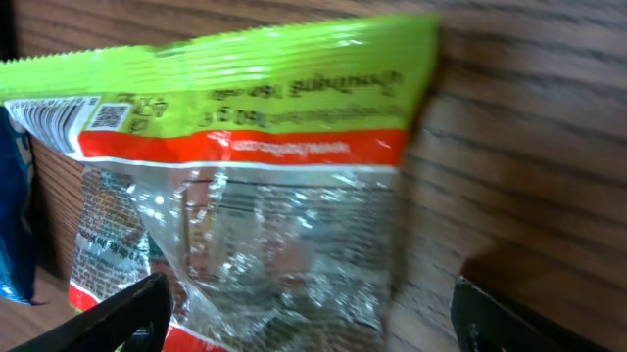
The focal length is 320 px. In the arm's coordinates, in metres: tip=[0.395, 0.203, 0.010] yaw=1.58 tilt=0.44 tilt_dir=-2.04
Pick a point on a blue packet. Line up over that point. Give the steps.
Blue packet: at (16, 165)
Where the gripper would land: (309, 290)
Gap right in the picture ≈ -0.180 m
Gap up in the picture ≈ 0.021 m
Picture right, in the arm's axes = (cos(yaw), sin(yaw)) = (cos(1.58), sin(1.58)) = (-0.009, 1.000)
Picture up, in the arm's axes = (-sin(yaw), cos(yaw)) = (-1.000, -0.009)
Move = gap right × picture right + gap up × picture up = -0.180 × (-0.009, 1.000) + 0.021 × (-1.000, -0.009) = (-0.019, -0.180) m
New position = tip + move = (0.395, 0.203) + (-0.019, -0.180) = (0.376, 0.023) m
Distance to move = √((-0.019)² + (-0.180)²) = 0.181 m
Already lined up (within 0.02 m)? 0.181 ≥ 0.02, so no
